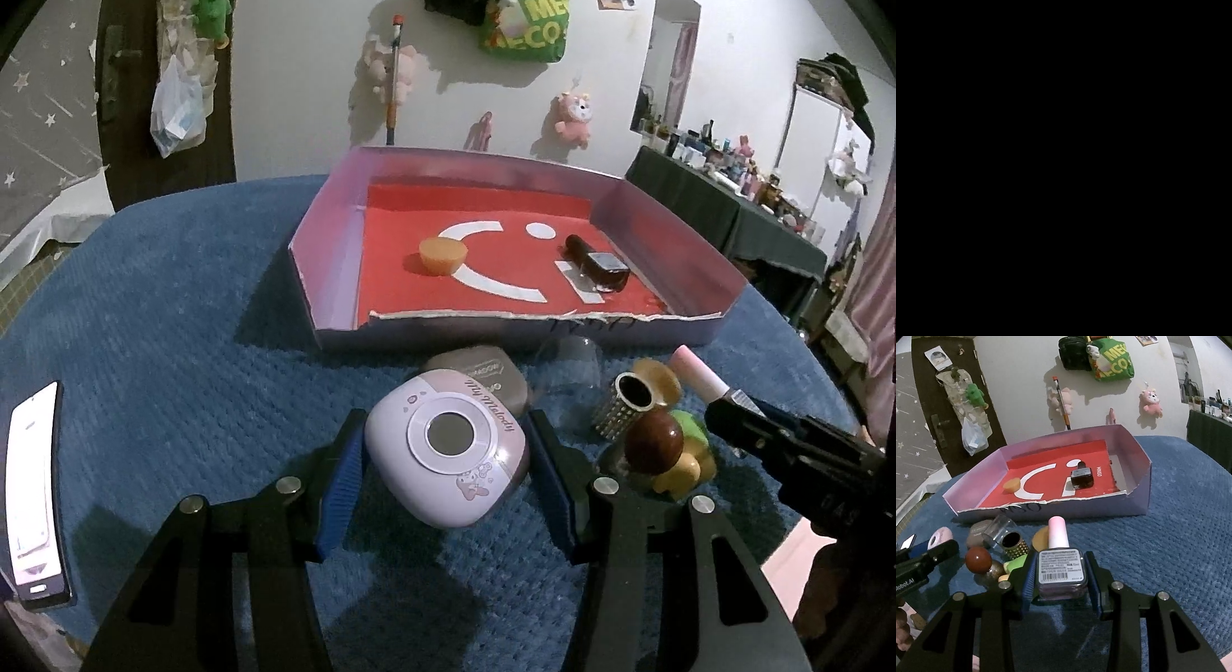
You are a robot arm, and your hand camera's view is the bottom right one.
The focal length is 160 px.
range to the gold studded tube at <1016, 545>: 148 mm
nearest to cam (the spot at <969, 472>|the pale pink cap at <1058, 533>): The pale pink cap at <1058, 533>
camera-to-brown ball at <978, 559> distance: 118 mm
